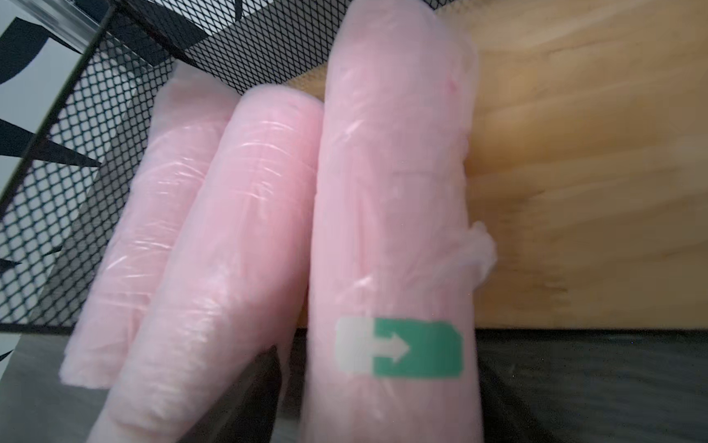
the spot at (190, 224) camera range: 10 cm
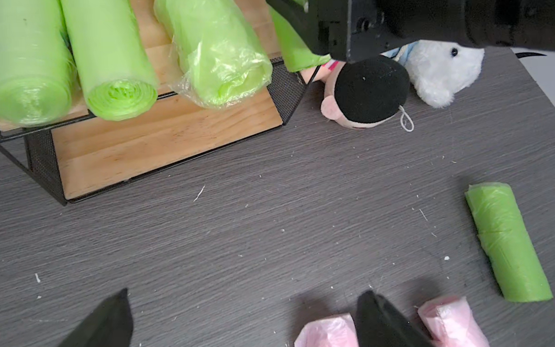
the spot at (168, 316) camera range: 33 cm
